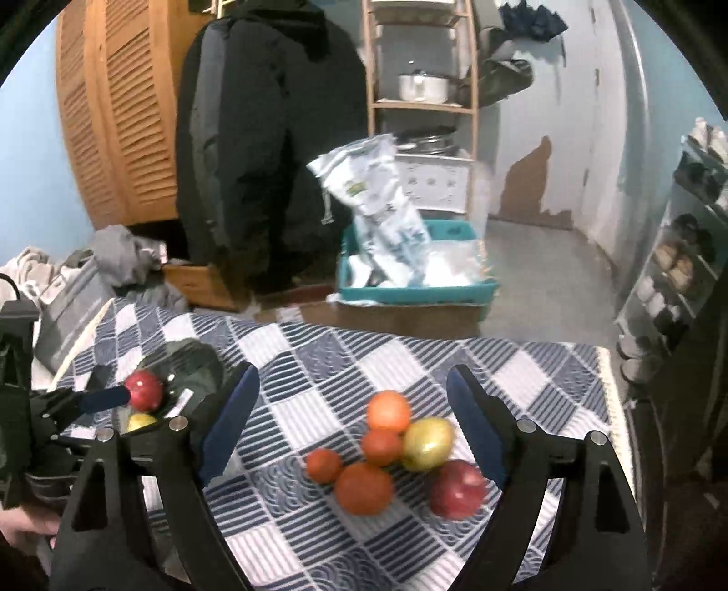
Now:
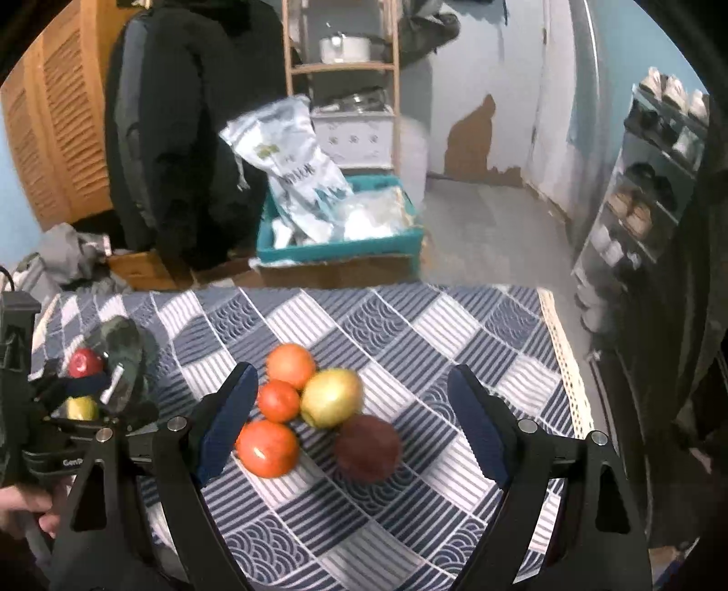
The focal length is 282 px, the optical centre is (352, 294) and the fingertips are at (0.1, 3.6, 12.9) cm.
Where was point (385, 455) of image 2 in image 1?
[469, 496]
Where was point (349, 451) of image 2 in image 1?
[437, 492]
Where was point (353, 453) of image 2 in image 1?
[441, 494]
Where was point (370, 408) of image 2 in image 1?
[457, 454]
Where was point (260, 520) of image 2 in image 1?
[347, 552]
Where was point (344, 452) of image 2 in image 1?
[433, 492]
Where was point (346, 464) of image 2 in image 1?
[432, 503]
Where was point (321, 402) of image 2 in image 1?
[421, 448]
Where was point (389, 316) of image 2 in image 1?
[474, 368]
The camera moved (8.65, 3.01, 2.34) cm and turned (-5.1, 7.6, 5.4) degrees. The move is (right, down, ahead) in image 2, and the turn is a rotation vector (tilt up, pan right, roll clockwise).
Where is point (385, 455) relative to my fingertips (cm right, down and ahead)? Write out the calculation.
In image 1: (469, 496)
Lens distortion: too large to triangulate
Depth by eye ≈ 22.7 cm
Right of the camera ≈ 3.1 cm
Down from the camera ≈ 14.9 cm
From the fingertips = (right, down, depth) - fingertips = (3.1, 14.9, 22.7) - (0.1, 3.6, 12.9) = (3.0, 11.3, 9.8) cm
Is that point where the fingertips would close? no
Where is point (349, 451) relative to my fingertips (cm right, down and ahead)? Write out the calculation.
In image 1: (437, 492)
Lens distortion: too large to triangulate
Depth by eye ≈ 23.3 cm
Right of the camera ≈ -0.2 cm
Down from the camera ≈ 14.7 cm
From the fingertips = (right, down, depth) - fingertips = (-0.2, 14.7, 23.3) - (0.1, 3.6, 12.9) = (-0.3, 11.1, 10.4) cm
Is that point where the fingertips would close? no
